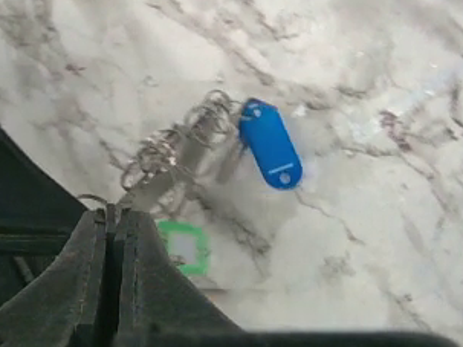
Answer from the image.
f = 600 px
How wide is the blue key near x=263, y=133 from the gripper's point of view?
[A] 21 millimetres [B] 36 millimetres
[A]
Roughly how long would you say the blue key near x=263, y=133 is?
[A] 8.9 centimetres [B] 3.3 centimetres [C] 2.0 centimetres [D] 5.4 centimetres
[D]
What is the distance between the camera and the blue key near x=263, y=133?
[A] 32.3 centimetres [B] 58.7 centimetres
[A]
